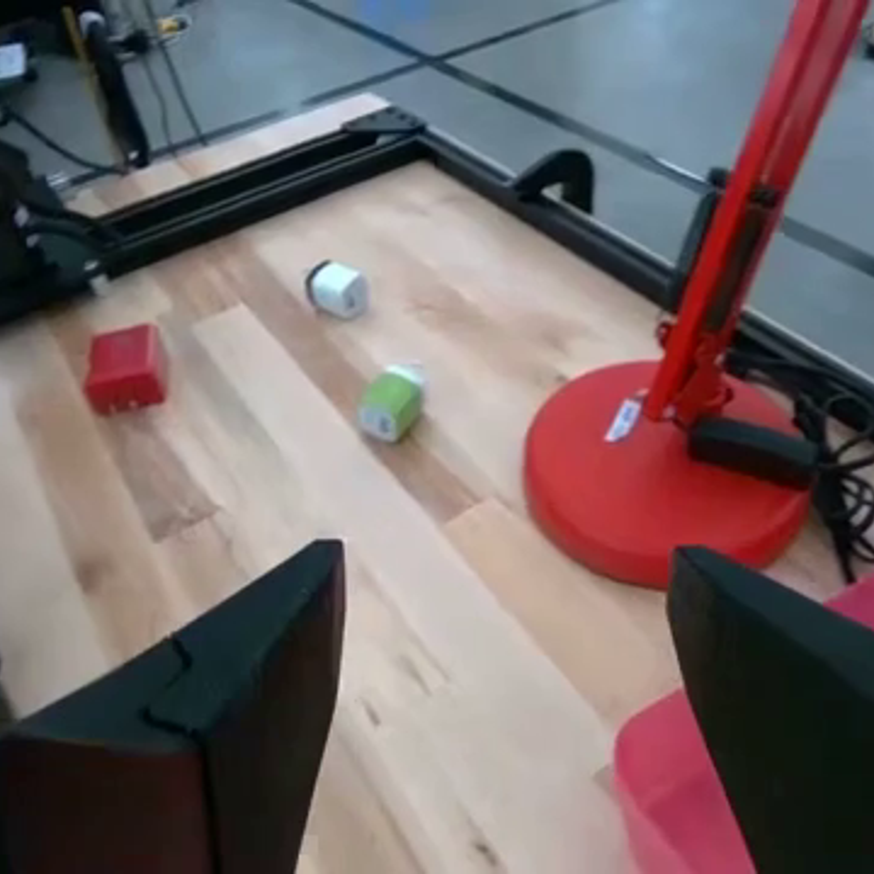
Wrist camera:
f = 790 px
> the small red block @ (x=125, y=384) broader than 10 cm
no
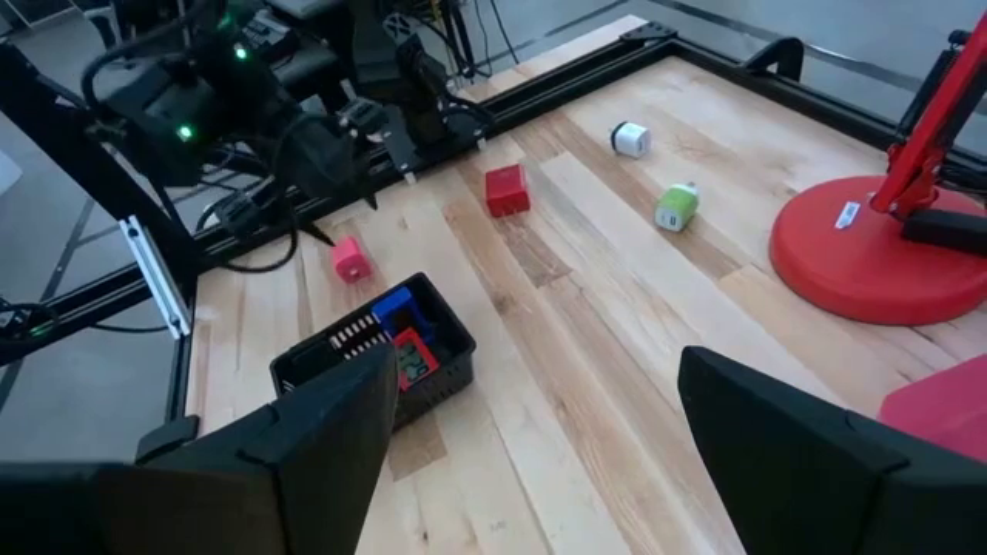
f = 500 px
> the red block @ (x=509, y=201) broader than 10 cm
no
